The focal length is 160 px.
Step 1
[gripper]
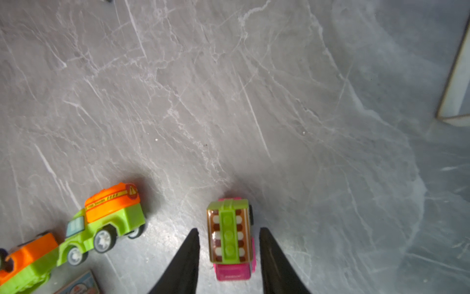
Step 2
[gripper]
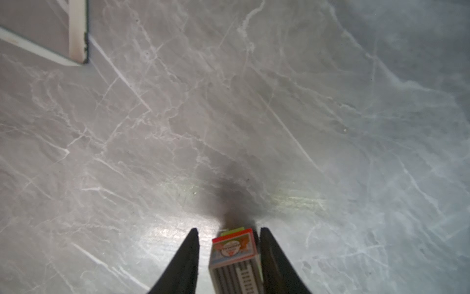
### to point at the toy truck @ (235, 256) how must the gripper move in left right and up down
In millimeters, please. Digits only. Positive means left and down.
(-3, 10)

